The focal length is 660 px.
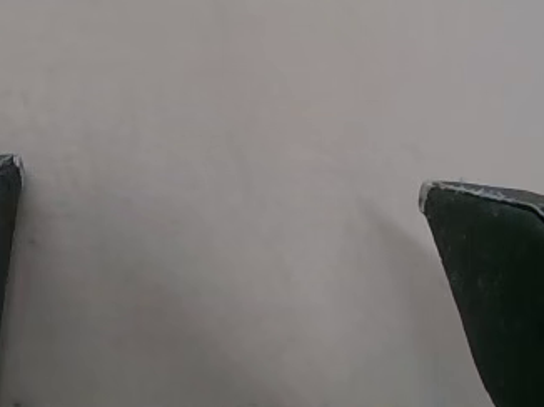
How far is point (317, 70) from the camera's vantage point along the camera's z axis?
13.4 cm

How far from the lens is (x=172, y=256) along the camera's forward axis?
10.5cm

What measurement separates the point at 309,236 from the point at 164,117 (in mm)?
33

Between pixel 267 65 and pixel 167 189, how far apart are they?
36 mm

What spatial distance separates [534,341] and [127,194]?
62 mm

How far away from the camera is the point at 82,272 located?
0.10 m

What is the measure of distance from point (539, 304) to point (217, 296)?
0.05m

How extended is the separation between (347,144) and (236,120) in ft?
0.07

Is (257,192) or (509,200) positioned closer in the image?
(509,200)

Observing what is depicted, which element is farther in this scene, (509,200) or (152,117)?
(152,117)

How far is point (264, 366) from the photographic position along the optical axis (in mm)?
103

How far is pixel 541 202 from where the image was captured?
0.268 ft

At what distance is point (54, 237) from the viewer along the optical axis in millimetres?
99

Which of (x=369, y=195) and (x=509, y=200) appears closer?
(x=509, y=200)

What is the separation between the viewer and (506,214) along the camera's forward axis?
8.5cm

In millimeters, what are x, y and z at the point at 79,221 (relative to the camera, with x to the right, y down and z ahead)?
(-30, 3, 102)

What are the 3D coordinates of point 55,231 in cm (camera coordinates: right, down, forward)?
(-3.4, 0.4, 10.0)

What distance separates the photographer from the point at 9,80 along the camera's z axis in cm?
10.7

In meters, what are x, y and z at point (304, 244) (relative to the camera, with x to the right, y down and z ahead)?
(0.005, 0.007, 0.115)

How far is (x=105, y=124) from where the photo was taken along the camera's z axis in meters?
0.11
